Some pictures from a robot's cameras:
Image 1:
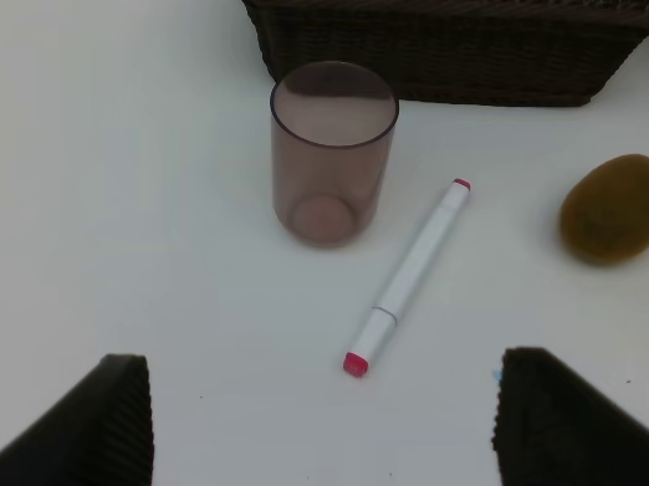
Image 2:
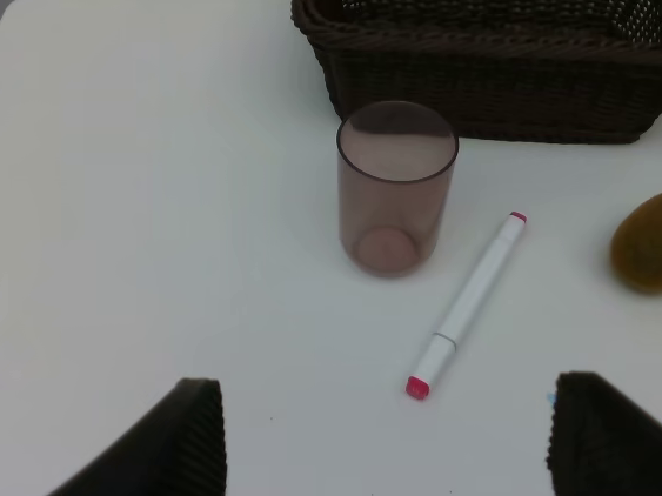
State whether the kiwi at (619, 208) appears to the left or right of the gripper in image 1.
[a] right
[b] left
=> a
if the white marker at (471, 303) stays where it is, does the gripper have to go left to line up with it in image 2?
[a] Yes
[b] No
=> b
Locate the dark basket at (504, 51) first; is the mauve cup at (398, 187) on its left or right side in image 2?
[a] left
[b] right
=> a
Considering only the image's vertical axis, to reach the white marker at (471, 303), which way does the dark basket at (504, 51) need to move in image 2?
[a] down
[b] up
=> a
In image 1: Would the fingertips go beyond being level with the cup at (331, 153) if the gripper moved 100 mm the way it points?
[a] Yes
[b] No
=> b
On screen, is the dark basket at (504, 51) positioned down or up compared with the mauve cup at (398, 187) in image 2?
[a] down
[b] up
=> b
